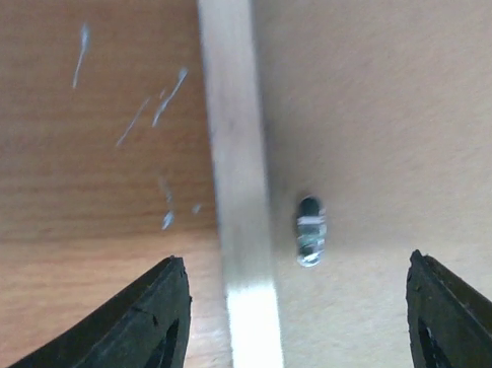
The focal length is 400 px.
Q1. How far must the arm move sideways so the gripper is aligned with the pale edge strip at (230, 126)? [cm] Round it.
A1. 2 to the left

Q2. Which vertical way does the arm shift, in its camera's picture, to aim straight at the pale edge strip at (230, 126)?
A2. up

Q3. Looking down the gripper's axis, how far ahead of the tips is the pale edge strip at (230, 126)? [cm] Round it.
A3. 4

